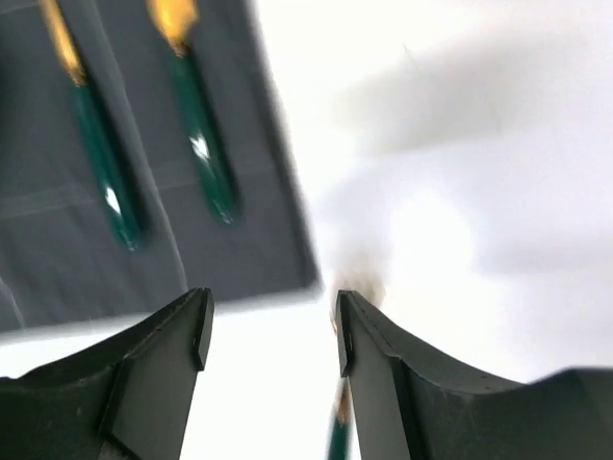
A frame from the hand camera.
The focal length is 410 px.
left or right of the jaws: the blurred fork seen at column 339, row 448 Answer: right
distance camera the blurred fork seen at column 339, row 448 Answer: 27.6 centimetres
